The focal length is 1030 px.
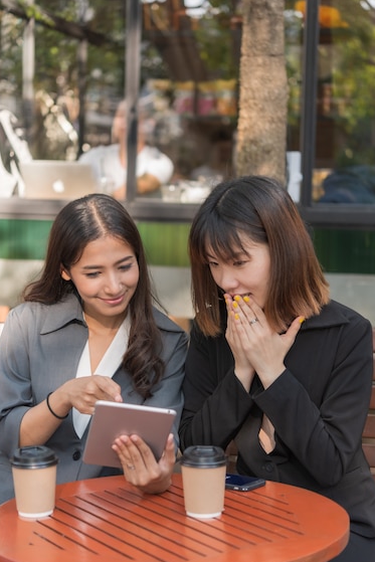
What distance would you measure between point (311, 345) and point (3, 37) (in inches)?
204

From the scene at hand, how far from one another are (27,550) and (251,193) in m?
1.13

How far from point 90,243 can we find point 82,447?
0.59 m

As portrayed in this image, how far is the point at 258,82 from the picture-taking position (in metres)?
4.47

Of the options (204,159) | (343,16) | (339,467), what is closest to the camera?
(339,467)

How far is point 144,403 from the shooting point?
296 cm

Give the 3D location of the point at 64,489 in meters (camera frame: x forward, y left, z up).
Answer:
(2.64, 0.31, -0.53)

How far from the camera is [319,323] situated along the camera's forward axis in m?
2.80

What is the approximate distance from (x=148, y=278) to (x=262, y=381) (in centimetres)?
59

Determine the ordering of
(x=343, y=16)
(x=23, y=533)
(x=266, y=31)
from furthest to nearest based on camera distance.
(x=343, y=16) → (x=266, y=31) → (x=23, y=533)

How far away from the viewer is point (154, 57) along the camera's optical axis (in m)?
9.48

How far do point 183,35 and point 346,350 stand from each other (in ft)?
22.9

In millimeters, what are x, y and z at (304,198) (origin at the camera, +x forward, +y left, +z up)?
(5844, -662, 468)

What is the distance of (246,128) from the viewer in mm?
4523

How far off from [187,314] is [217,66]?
14.3ft

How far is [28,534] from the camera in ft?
7.41

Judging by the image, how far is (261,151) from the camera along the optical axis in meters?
4.50

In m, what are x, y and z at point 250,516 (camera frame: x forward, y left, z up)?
(2.39, -0.15, -0.54)

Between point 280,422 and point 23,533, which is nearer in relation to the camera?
point 23,533

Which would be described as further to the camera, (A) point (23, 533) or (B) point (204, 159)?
(B) point (204, 159)

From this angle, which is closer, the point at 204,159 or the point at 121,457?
the point at 121,457

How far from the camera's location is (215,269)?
9.23 feet

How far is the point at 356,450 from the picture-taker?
273 centimetres
